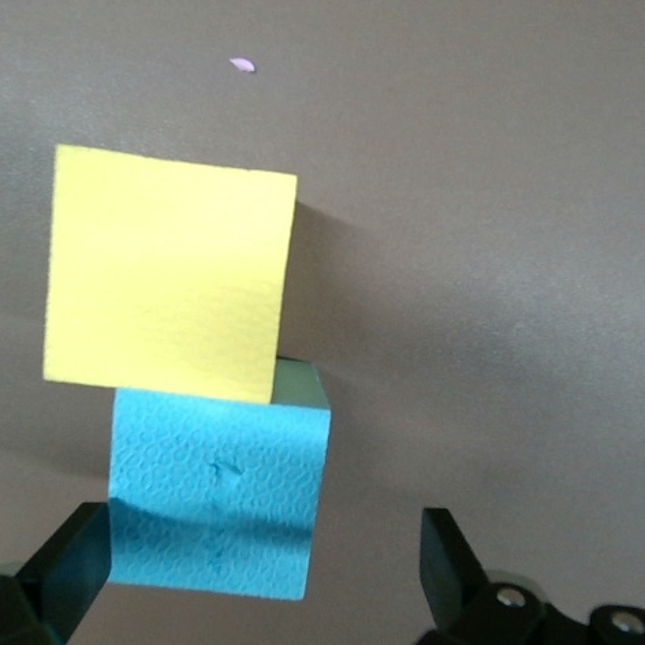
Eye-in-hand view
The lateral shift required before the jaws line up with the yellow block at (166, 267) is 0.023 m to the left.
